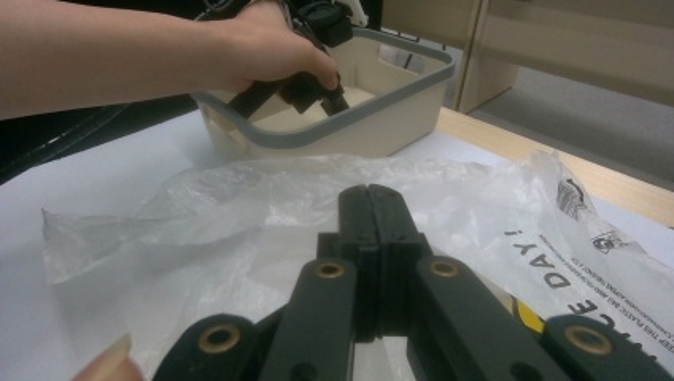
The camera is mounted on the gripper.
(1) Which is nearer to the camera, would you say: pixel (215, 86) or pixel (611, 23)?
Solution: That's pixel (215, 86).
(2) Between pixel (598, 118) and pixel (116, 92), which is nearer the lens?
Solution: I'd say pixel (116, 92).
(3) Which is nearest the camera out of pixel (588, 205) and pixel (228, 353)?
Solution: Pixel (228, 353), it seems.
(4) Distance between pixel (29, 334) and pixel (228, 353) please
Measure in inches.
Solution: About 11.5 inches.
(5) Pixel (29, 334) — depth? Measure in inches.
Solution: Around 9.7 inches.
